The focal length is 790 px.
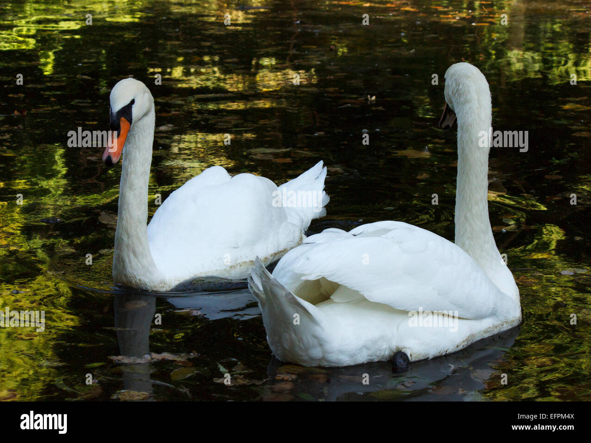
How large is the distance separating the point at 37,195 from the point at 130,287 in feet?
7.12

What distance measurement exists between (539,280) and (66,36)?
1151cm

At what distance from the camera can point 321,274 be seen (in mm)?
3822

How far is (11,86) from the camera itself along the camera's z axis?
1080 centimetres

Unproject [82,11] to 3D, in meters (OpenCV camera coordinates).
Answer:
(-4.71, -4.65, 17.51)

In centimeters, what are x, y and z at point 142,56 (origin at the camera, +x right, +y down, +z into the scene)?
(-248, -267, 1279)

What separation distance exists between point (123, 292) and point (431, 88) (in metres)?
6.84

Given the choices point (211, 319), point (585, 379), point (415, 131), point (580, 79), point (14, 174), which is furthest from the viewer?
point (580, 79)

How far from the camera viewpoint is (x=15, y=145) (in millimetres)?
8365

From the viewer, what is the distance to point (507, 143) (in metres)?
8.64

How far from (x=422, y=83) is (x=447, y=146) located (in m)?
3.07

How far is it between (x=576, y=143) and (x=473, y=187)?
4161 millimetres

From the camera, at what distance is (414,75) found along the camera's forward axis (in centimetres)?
1164

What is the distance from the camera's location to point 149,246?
17.2 ft

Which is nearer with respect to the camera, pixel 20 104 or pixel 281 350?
pixel 281 350

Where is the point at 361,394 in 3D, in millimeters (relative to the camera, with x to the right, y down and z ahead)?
(327, 861, 3923)

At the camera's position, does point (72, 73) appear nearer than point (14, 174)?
No

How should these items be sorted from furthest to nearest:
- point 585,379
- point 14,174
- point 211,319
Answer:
point 14,174, point 211,319, point 585,379

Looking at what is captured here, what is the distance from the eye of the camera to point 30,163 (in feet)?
25.6

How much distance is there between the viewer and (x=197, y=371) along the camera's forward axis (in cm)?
416

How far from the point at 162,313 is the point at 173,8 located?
14.3 m

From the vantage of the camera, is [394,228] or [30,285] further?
[30,285]

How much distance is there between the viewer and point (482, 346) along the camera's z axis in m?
4.50
